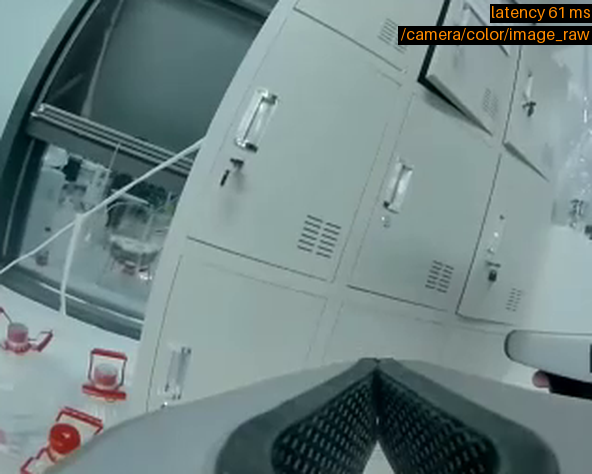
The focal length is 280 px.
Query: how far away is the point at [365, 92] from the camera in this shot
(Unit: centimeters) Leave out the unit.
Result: 49.3
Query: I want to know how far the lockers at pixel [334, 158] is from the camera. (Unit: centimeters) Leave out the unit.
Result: 49.6
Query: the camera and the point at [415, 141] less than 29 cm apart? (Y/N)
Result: N
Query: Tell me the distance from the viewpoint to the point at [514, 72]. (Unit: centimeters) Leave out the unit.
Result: 55.5
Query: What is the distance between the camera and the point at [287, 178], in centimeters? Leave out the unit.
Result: 48.6
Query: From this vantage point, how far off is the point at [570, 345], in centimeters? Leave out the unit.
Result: 12.2
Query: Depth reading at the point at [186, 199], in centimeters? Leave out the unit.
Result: 46.1
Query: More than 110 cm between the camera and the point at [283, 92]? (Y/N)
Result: N
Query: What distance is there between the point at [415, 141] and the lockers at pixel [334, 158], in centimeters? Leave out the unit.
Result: 18.2
